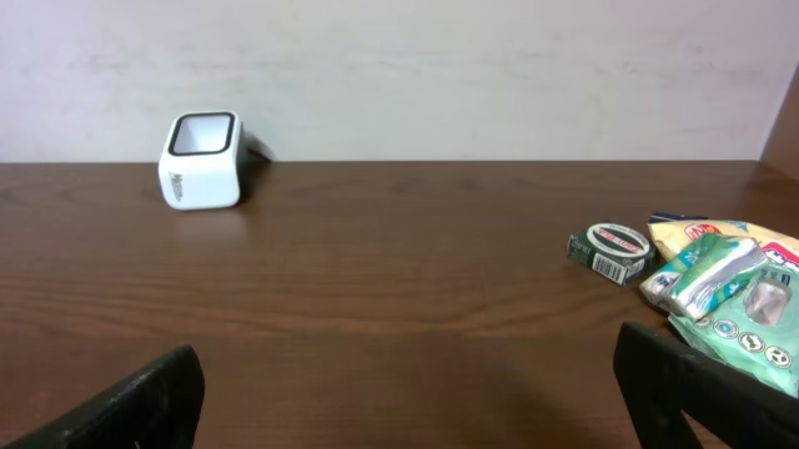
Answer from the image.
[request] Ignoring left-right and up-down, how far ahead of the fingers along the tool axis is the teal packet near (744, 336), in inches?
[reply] 5.8 inches forward.
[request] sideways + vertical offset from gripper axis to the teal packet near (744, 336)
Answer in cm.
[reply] Shift 23.8 centimeters right and 11.3 centimeters down.
